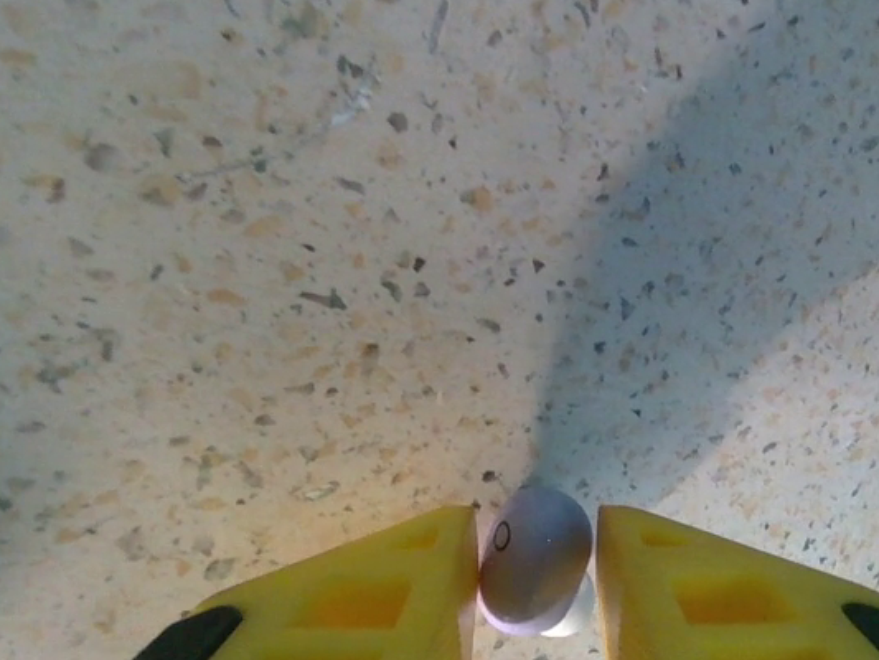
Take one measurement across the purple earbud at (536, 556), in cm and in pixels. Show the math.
Physical size ≈ 2.1 cm
Opposite edges: (534, 636), (539, 484)
Apparent size = sqrt((539 - 534)^2 + (636 - 484)^2) = 152 px
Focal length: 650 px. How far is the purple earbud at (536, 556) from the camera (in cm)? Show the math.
Depth = focal length * physical size / apparent size = 650 * 2.1 / 152 = 9.0 cm
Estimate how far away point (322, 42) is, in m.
0.068
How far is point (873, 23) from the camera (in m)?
0.103
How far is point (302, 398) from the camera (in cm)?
8.0
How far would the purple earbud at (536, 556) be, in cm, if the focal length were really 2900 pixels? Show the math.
Depth = focal length * physical size / apparent size = 2900 * 2.1 / 152 = 40.1 cm
